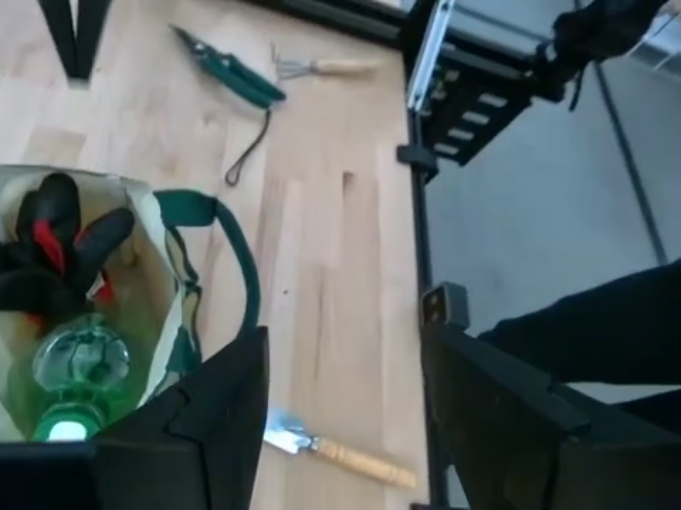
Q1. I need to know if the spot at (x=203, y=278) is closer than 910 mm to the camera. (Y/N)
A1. Y

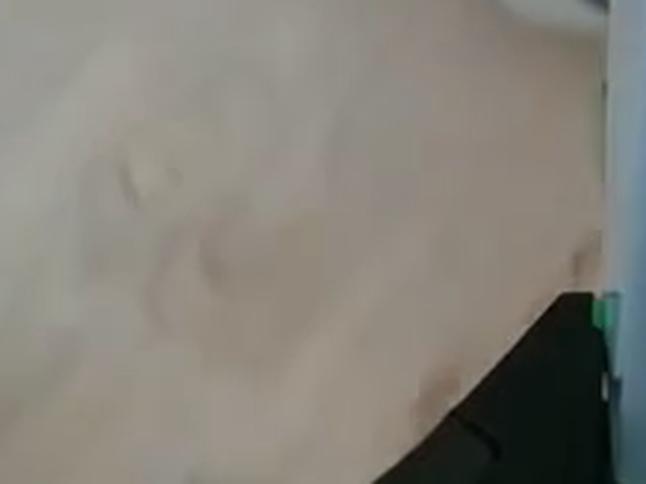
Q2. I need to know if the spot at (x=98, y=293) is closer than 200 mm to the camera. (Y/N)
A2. N

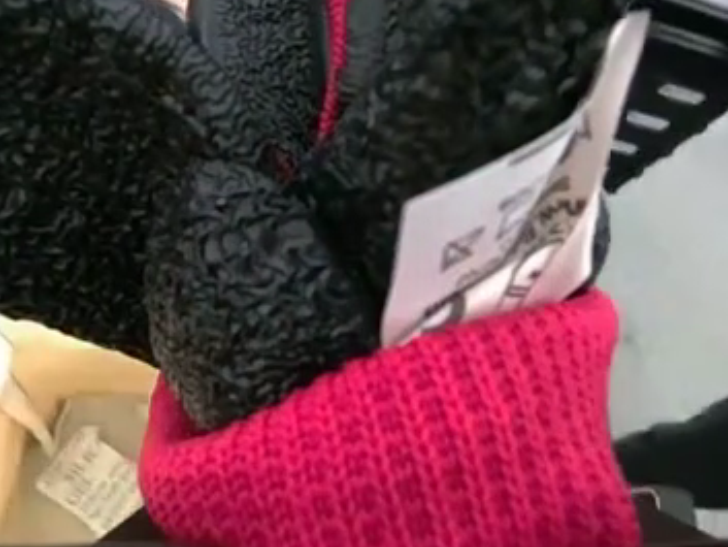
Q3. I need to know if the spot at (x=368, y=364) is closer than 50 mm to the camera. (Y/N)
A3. N

